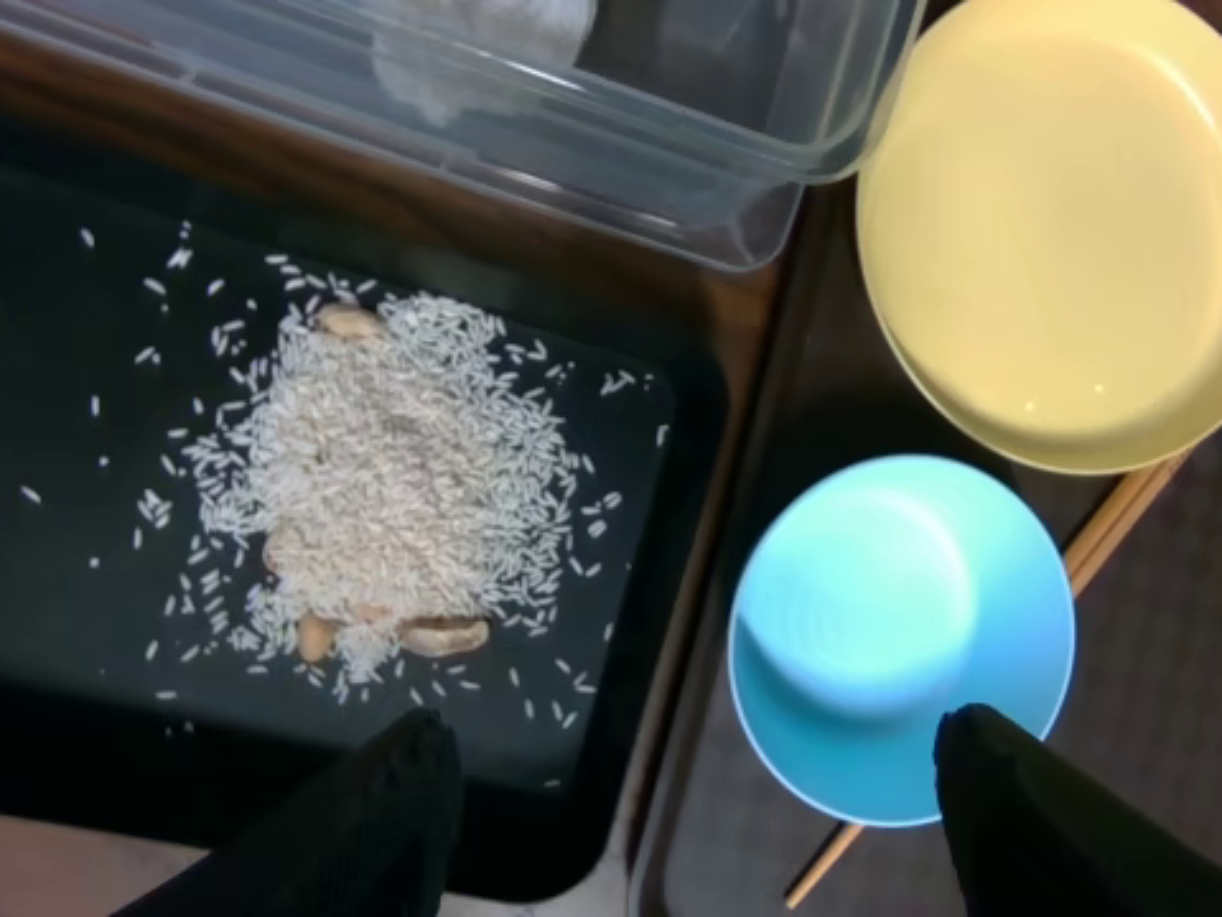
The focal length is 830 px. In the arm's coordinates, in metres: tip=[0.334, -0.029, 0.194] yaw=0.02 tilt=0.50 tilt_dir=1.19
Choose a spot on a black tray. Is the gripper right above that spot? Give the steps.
Black tray: pixel (26, 724)
Going straight down, the gripper lands at: (570, 556)
Error right in the picture ~ -0.172 m
Error up in the picture ~ -0.052 m
Picture right, in the arm's axes = (cos(yaw), sin(yaw)) = (cos(0.02), sin(0.02)) = (1.000, 0.020)
Picture up, in the arm's axes = (-sin(yaw), cos(yaw)) = (-0.020, 1.000)
Move = error right * picture right + error up * picture up = -0.172 * (1.000, 0.020) + (-0.052) * (-0.020, 1.000) = (-0.171, -0.055) m
Target = tip + move = (0.334, -0.029) + (-0.171, -0.055) = (0.163, -0.084) m
Distance to move = sqrt((-0.171)**2 + (-0.055)**2) = 0.180 m
Lined up (within 0.02 m)? 0.180 >= 0.02, so no
